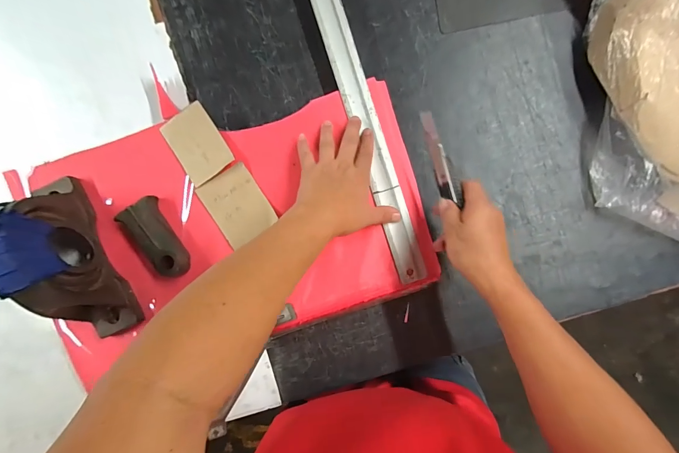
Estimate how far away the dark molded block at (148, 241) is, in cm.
44.8
